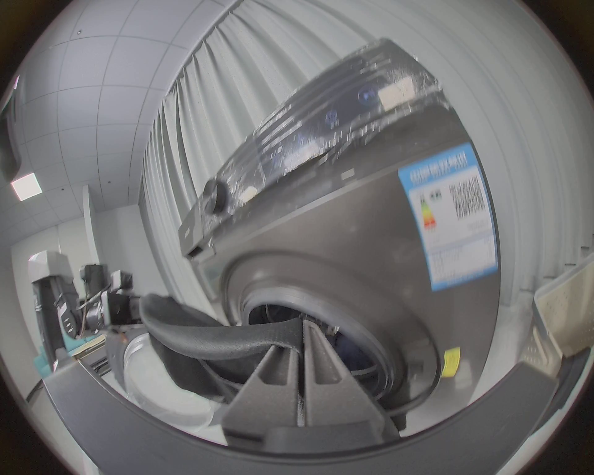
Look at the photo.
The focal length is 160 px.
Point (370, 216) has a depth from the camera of 13.7 cm.
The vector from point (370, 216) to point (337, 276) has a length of 7.7 cm.
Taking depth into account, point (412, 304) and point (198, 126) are 154.9 cm apart.
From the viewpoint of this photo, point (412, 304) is 13.7 cm away.
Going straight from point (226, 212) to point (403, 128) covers 23.8 cm.
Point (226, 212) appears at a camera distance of 23.0 cm.
